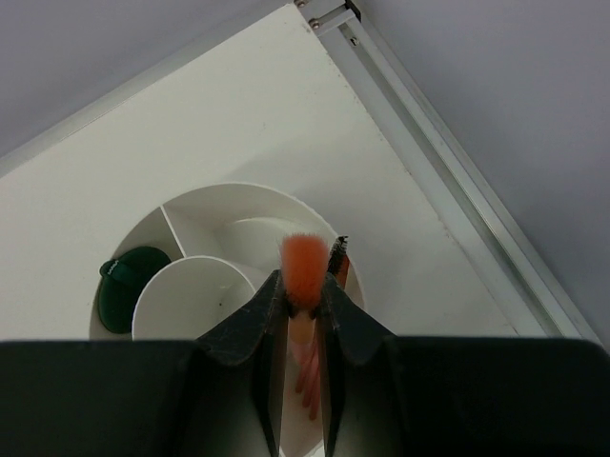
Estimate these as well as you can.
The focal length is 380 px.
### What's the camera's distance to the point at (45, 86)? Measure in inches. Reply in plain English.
Measured from the camera, the point at (45, 86) is 13 in away.

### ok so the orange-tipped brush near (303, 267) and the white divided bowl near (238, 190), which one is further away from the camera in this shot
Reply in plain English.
Out of the orange-tipped brush near (303, 267) and the white divided bowl near (238, 190), the one further from the camera is the white divided bowl.

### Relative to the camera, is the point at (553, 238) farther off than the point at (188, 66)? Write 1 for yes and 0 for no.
0

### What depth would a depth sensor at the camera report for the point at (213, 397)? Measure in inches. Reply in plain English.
The scene depth at the point at (213, 397) is 2 in.

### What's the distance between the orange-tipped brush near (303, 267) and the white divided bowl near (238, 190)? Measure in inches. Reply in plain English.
The segment joining the orange-tipped brush near (303, 267) and the white divided bowl near (238, 190) has a length of 4 in.

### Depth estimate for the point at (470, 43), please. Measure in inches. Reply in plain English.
The image puts the point at (470, 43) at a depth of 10 in.

